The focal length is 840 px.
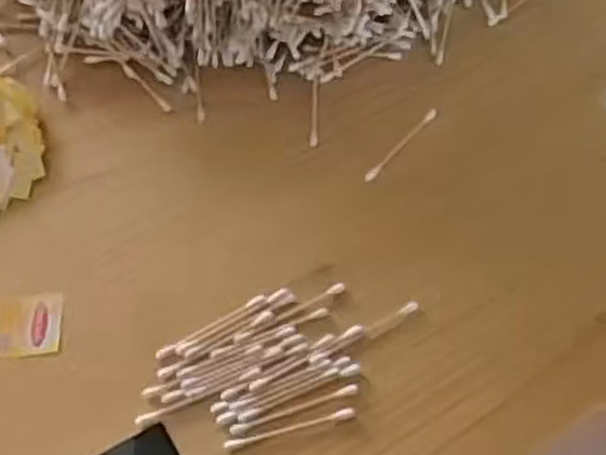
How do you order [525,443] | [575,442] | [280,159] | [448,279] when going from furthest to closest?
1. [575,442]
2. [280,159]
3. [448,279]
4. [525,443]

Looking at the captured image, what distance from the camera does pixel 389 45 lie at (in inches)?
23.92

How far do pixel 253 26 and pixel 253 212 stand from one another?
5.29 inches

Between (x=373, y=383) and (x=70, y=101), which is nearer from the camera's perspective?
(x=373, y=383)

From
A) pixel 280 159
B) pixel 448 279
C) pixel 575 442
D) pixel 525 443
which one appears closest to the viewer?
pixel 525 443

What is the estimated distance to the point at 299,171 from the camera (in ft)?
1.830

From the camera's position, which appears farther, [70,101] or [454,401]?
[70,101]

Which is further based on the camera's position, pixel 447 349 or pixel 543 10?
pixel 543 10

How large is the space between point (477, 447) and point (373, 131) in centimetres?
22.6

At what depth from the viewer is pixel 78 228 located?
0.552 metres

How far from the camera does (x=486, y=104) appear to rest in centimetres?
56.8

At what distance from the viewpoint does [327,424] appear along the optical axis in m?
0.466

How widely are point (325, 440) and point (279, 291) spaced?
95 mm

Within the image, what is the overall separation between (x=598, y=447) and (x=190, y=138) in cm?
73.4

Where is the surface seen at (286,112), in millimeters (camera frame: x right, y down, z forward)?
(-11, -79, 582)

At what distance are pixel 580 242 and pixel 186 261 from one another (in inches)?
9.65

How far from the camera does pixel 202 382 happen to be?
48.3cm

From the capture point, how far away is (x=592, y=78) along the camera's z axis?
0.577 m

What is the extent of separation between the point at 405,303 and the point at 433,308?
0.017m

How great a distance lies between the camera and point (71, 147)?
58.6 cm

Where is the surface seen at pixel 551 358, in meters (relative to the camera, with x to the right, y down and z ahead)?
(0.142, 0.075, 0.471)

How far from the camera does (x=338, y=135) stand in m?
0.570

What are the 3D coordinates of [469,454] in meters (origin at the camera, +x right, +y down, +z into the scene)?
(0.088, 0.121, 0.443)
